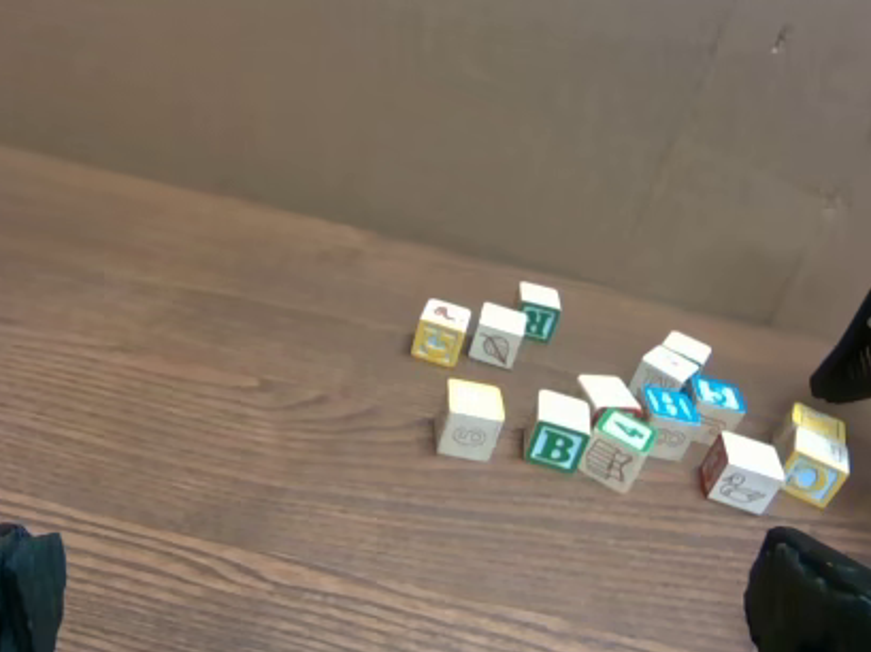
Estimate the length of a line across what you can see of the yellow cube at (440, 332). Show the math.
Actual size ≈ 4.0 cm
Edges: (431, 360), (450, 303)
Apparent size = √((450 - 431)² + (360 - 303)²) = 60 px
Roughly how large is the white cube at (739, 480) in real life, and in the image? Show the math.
Actual size ≈ 3.9 cm
Edges: (730, 506), (753, 442)
Apparent size = √((753 - 730)² + (506 - 442)²) = 68 px
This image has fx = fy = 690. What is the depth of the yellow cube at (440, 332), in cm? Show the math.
Depth = focal length × actual size / apparent size = 690 × 4.0 / 60 = 46.0 cm
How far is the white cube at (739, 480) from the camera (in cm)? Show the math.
Depth = focal length × actual size / apparent size = 690 × 3.9 / 68 = 39.6 cm
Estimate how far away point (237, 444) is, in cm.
35.5
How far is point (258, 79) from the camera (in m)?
0.604
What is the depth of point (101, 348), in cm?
40.0
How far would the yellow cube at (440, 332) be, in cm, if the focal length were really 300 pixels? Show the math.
Depth = focal length × actual size / apparent size = 300 × 4.0 / 60 = 20.0 cm
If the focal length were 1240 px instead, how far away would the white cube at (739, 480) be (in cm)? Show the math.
Depth = focal length × actual size / apparent size = 1240 × 3.9 / 68 = 71.1 cm
